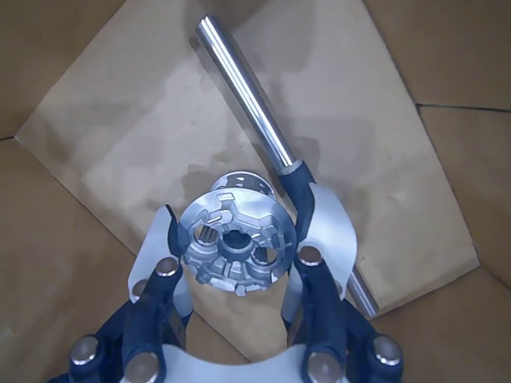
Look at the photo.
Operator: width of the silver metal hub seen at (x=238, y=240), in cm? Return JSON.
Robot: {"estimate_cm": 5}
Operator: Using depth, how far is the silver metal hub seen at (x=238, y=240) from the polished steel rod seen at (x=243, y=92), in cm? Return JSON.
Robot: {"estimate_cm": 8}
